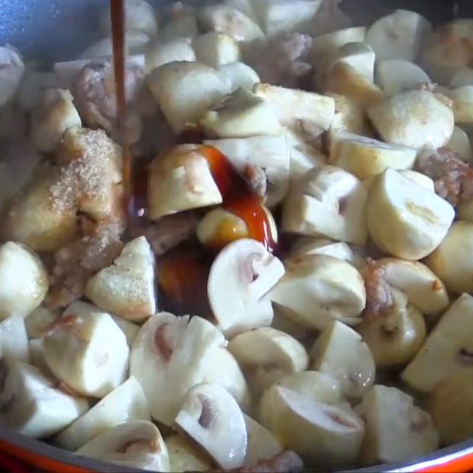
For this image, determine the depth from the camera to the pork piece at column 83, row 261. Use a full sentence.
In camera coordinates, the pork piece at column 83, row 261 has a depth of 16.9 inches.
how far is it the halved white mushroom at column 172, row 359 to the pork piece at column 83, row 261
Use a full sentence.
The distance from the halved white mushroom at column 172, row 359 to the pork piece at column 83, row 261 is 1.9 inches.
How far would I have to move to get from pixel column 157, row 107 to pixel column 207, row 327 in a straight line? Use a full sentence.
The distance separating pixel column 157, row 107 and pixel column 207, row 327 is roughly 4.3 inches.
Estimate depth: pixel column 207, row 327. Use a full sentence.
The distance from the camera to pixel column 207, row 327 comes out to 16.1 inches.
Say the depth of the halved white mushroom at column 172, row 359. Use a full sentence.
Along the camera's viewing axis, the halved white mushroom at column 172, row 359 is 16.0 inches out.
